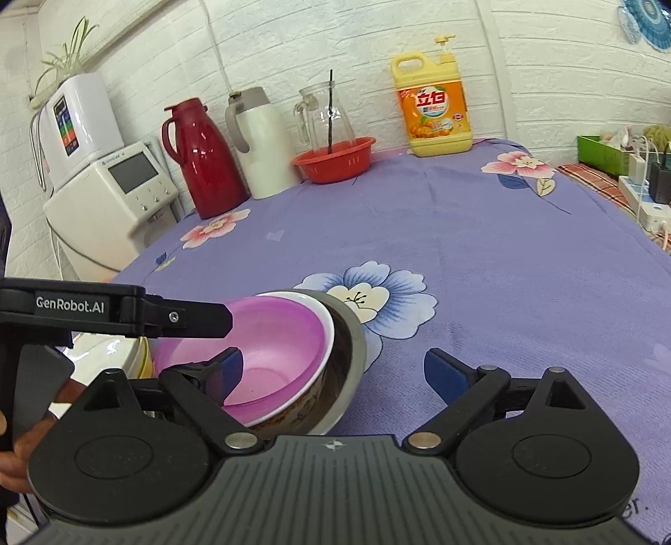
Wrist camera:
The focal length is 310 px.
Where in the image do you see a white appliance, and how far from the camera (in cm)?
x=109, y=188, 62.6 cm
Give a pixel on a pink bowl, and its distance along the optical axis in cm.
x=277, y=335, 18.9 cm
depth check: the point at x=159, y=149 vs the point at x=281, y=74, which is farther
the point at x=159, y=149
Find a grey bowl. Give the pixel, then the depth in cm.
x=356, y=356, 14.0 cm
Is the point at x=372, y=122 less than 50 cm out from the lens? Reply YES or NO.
NO
